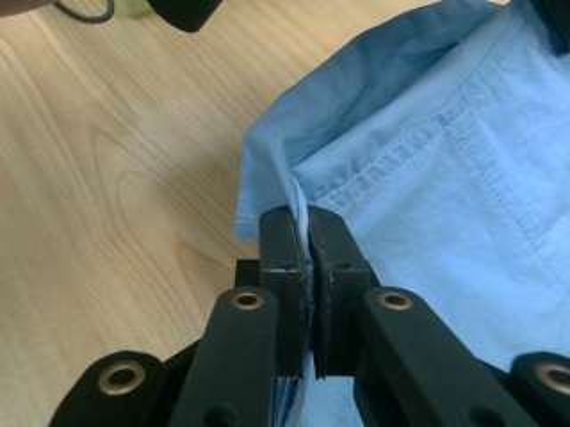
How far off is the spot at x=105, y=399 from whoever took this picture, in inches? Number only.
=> 2.0
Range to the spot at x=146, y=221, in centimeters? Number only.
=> 15.4
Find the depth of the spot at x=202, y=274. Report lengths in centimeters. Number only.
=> 14.7
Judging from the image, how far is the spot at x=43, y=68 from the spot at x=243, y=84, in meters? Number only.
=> 0.100
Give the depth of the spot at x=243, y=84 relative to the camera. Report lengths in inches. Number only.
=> 7.9
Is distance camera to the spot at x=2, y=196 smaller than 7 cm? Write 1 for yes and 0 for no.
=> 0
